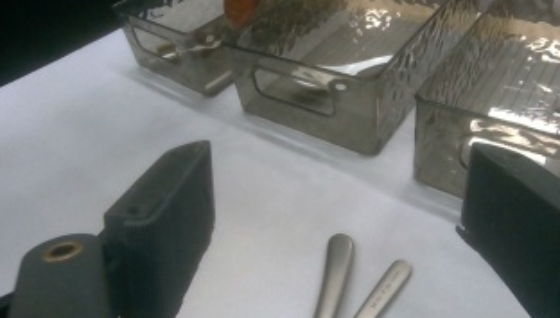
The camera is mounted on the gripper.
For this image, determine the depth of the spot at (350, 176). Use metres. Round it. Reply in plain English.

Relative to the camera, the spot at (350, 176) sits at a depth of 0.30 m.

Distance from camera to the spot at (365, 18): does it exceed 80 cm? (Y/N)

N

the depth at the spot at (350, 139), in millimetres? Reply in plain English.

From where the picture was taken, the spot at (350, 139) is about 315 mm away.

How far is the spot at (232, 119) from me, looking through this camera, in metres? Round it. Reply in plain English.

The z-distance from the camera to the spot at (232, 119) is 0.39 m.

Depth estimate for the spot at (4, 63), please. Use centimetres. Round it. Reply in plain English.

The spot at (4, 63) has a depth from the camera of 56 cm.

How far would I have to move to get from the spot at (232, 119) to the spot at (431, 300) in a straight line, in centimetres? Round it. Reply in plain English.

The straight-line distance between the spot at (232, 119) and the spot at (431, 300) is 24 cm.

